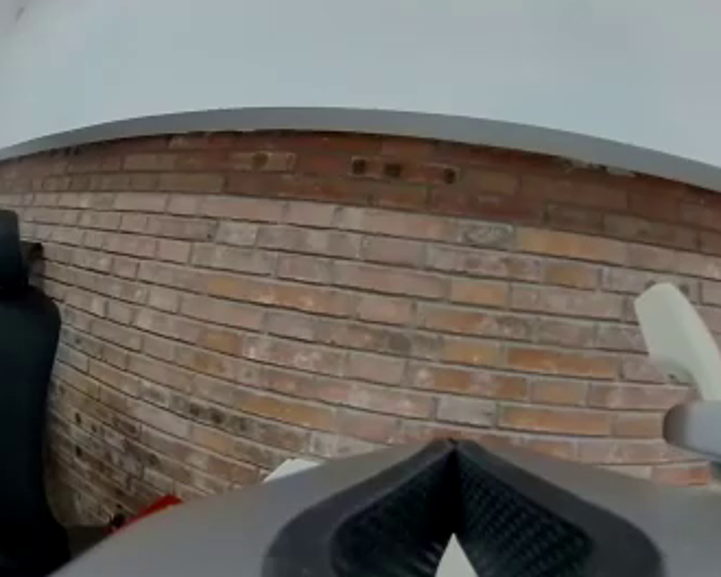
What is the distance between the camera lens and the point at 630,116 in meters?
0.407

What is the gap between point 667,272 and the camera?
493 millimetres

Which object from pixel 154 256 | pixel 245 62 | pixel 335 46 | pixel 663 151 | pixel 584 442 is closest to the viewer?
pixel 663 151

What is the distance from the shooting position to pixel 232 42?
0.673 meters

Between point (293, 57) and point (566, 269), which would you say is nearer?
point (566, 269)

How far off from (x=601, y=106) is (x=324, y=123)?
0.533m

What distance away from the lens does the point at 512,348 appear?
58.0 cm

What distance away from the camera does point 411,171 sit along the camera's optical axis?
0.666 metres

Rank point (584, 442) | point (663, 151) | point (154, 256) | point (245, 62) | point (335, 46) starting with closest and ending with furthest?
1. point (663, 151)
2. point (584, 442)
3. point (335, 46)
4. point (245, 62)
5. point (154, 256)

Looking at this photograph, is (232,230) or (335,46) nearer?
(335,46)

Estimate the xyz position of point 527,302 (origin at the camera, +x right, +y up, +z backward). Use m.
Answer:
(0.319, -0.030, -0.579)

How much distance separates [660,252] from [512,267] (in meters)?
0.338

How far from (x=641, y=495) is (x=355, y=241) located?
0.657m

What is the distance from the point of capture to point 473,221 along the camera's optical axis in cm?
62.2

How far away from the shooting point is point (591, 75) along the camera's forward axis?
432 mm

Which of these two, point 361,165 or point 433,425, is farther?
point 361,165

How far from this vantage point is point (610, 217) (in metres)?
0.538

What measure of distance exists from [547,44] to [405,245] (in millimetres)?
487

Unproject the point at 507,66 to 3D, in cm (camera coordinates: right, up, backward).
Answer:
(24.4, 40.5, -48.0)

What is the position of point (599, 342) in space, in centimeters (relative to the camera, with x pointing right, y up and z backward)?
(46.1, -11.2, -53.0)

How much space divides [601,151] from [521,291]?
0.315 metres

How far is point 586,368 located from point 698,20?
82.7cm

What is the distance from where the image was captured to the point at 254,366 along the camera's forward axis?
73.1cm
